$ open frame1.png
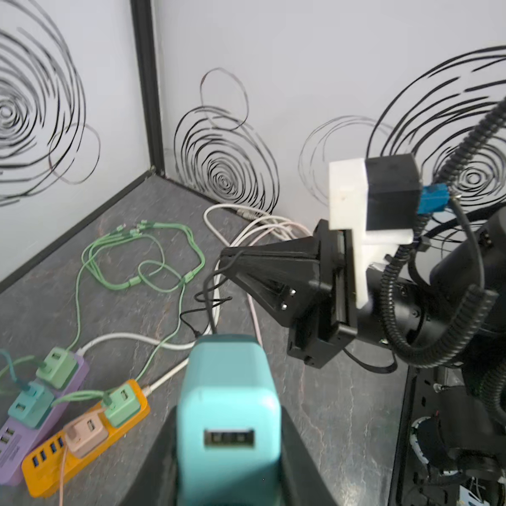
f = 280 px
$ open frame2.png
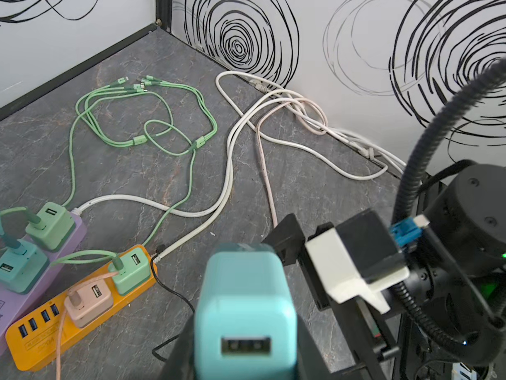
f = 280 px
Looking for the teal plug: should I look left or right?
left
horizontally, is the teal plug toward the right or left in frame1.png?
left
